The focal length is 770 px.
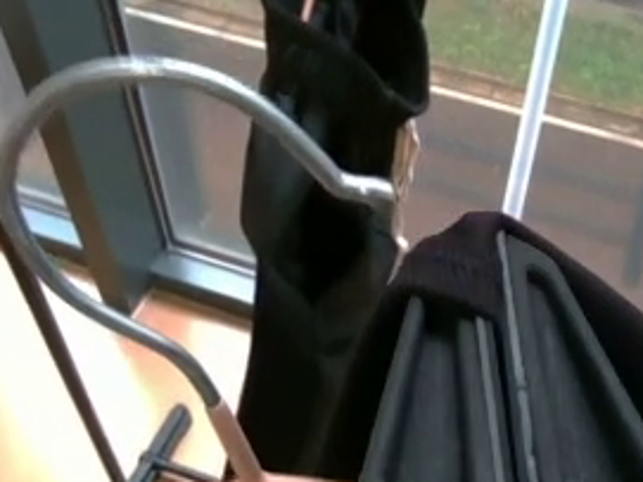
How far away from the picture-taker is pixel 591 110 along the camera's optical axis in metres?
1.106

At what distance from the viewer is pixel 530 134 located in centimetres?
117.1

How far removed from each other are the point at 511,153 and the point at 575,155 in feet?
0.328

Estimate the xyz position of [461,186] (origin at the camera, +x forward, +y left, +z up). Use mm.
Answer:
(1288, -238, 92)

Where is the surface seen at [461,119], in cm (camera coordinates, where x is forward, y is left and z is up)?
(119.0, -21.9, 18.6)

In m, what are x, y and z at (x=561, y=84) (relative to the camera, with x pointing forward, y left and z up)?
(1.093, -0.346, 0.226)

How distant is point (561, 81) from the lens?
1089 mm

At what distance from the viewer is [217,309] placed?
1.542 meters

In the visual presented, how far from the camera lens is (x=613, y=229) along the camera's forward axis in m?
1.251

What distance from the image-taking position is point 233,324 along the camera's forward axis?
5.003 feet

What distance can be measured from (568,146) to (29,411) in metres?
1.007

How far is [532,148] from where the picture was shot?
1.186 metres

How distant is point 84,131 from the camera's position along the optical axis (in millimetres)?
1366

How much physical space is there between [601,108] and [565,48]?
11.1cm

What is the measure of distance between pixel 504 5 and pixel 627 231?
1.486 ft

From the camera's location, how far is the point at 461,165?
1.254 meters
